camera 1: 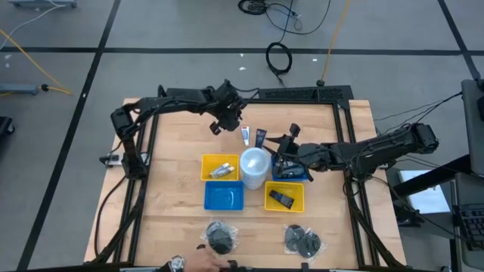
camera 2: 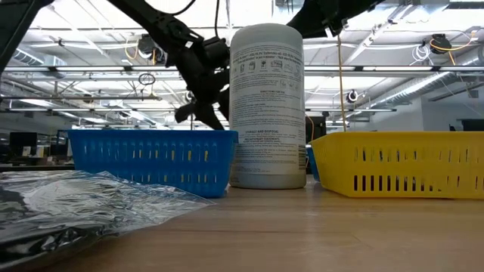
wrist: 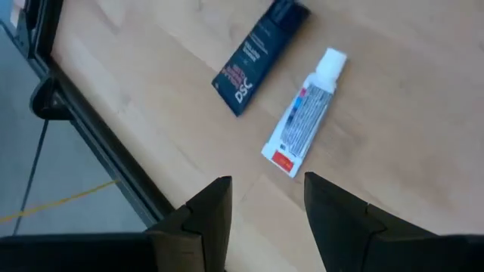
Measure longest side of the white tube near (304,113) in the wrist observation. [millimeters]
102mm
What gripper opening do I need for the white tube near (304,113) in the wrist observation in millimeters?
26mm
